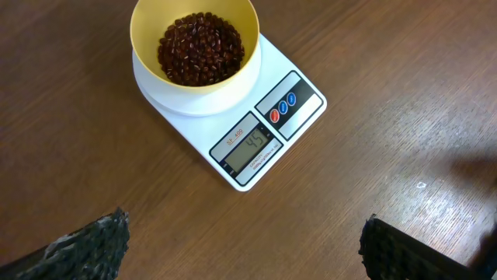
How far does the hand need to go straight ahead to be even with the display near (254,142)?
a) 8.5 centimeters
b) 18.6 centimeters

b) 18.6 centimeters

With respect to the gripper, is the pale-yellow bowl near (156,12) located on the left or on the right?
a) right
b) left

b) left

gripper axis vs the scale near (242,123): inside 1.8 centimeters?
a) Yes
b) No

b) No

How far does the hand need to go straight ahead to be even with the scale near (242,123)?
a) 10.6 centimeters
b) 19.5 centimeters

b) 19.5 centimeters

If I wanted my jaws lined up with the display near (254,142), how far would I slide sideways?

right 0.6 centimeters

How far must you still advance to be level with the pale-yellow bowl near (156,12)?
a) 43.0 centimeters
b) 21.4 centimeters

b) 21.4 centimeters

